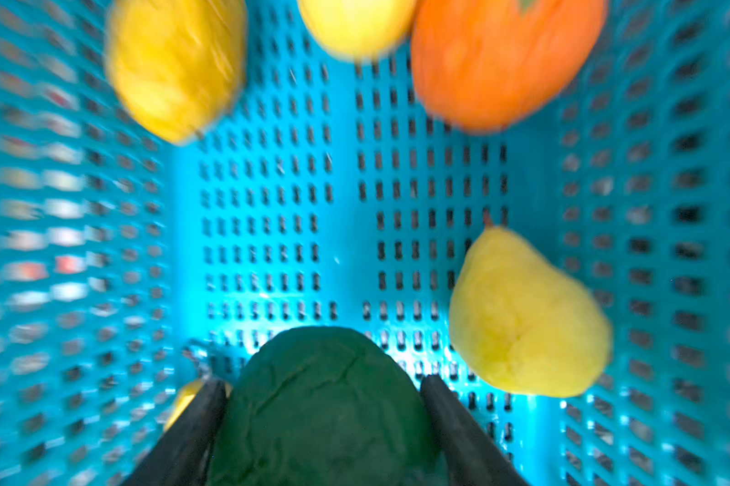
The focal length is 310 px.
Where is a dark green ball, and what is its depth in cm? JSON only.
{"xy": [326, 427], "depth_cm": 6.9}
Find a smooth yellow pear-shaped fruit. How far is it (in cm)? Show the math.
Position in the image: (530, 327)
Endpoints: (482, 378), (565, 273)
Size in the image = √((565 - 482)² + (378 - 273)²) = 134 px
Real size ≈ 5.0 cm
Depth = focal length · real size / size in the image = 310 · 5.0 / 134 = 11.6 cm
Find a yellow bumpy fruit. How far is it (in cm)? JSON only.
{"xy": [177, 25], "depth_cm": 12.4}
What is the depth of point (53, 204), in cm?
12.0
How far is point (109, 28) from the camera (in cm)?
14.3
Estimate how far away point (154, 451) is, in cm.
6.6
